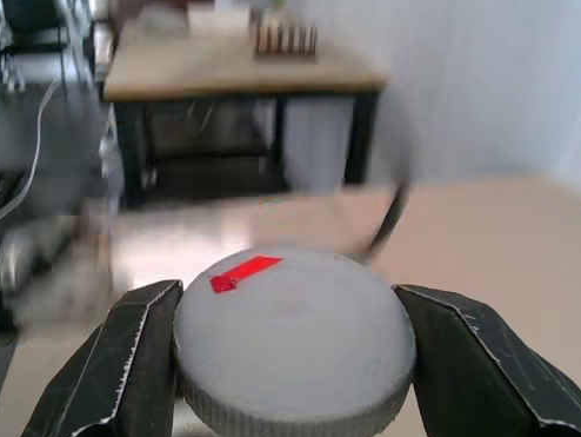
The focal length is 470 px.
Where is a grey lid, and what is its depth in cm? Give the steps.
Position in the image: (296, 359)
Opposite edges: (177, 352), (414, 352)
Size in pixels = 414 - 177 = 237 px
True size ≈ 4.4 cm
Distance from the camera = focal length · true size / size in pixels = 470 · 4.4 / 237 = 8.7 cm
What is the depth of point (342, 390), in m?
0.08
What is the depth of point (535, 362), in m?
0.07
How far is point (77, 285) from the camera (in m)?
0.27
